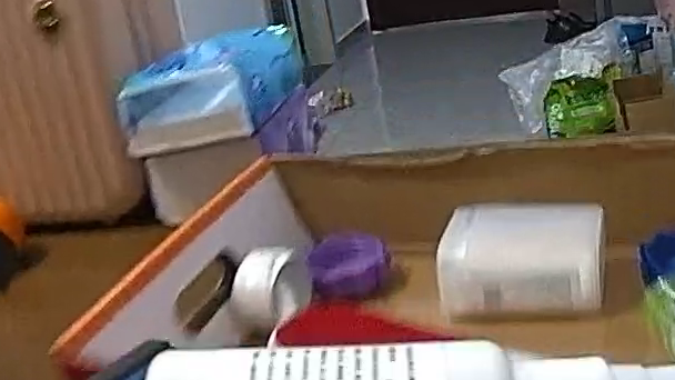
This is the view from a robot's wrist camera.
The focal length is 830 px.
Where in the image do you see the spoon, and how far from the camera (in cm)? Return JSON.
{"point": null, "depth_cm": null}

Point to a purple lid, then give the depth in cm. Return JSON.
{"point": [351, 262], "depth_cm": 46.9}

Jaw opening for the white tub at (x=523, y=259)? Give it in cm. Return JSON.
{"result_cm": 8.6}

